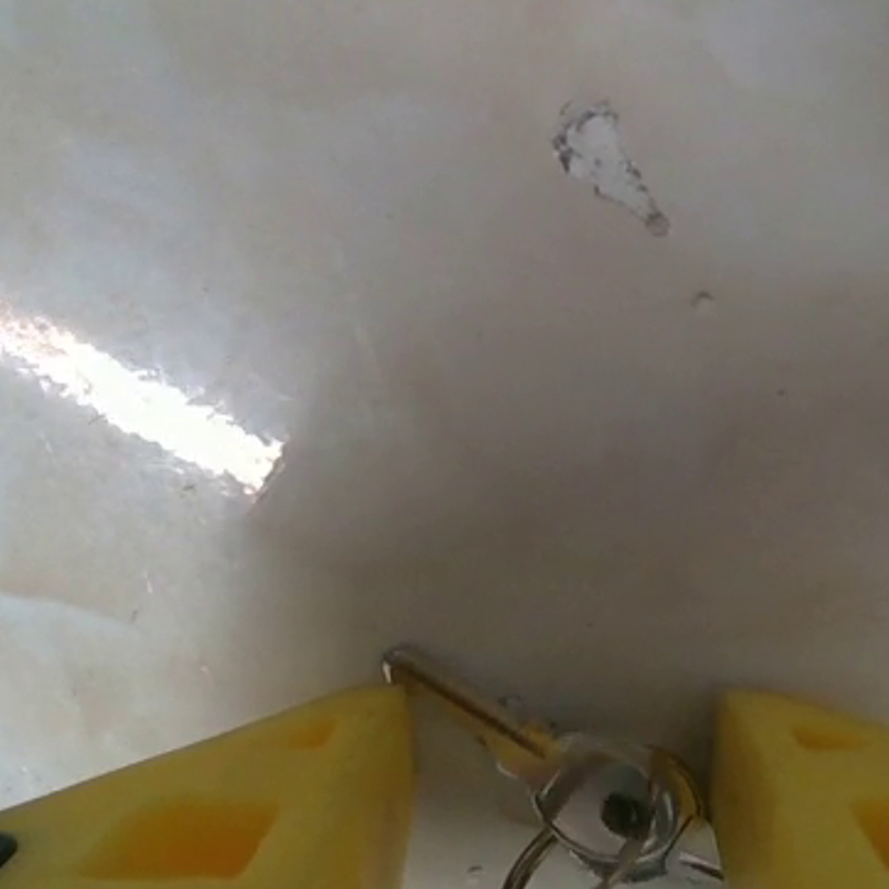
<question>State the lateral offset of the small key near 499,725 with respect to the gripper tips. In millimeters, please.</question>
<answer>left by 6 mm</answer>
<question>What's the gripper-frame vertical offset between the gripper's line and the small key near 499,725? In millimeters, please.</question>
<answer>up by 2 mm</answer>
